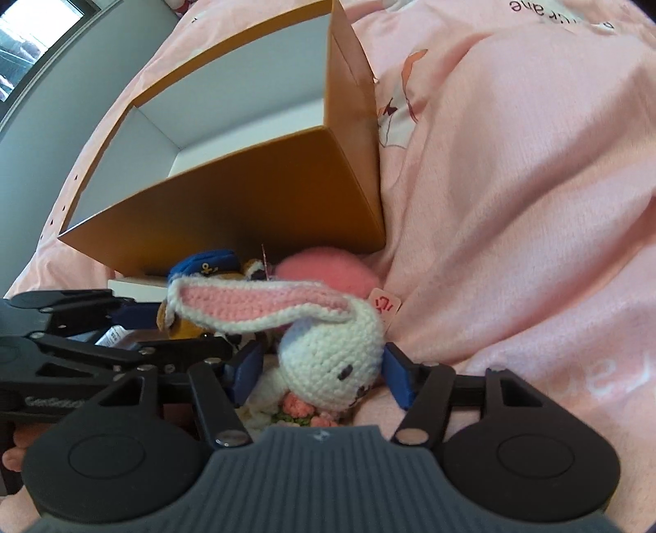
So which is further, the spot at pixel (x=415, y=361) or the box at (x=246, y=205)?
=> box at (x=246, y=205)
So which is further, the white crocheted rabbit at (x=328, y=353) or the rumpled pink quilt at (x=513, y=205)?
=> white crocheted rabbit
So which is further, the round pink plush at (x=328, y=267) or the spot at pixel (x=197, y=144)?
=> spot at pixel (x=197, y=144)
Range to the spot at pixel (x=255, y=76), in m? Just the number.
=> 0.271
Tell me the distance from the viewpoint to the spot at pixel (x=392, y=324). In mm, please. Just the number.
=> 151
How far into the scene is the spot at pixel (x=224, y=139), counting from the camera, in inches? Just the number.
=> 13.3
